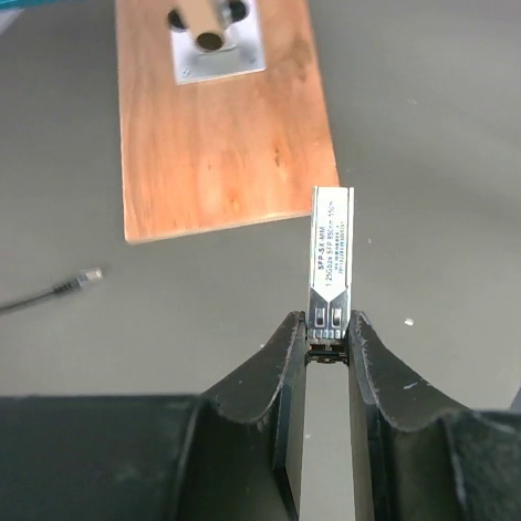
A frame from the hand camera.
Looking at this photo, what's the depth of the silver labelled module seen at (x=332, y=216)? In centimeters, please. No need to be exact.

14 cm

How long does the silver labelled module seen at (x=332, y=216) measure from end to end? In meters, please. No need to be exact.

0.05 m

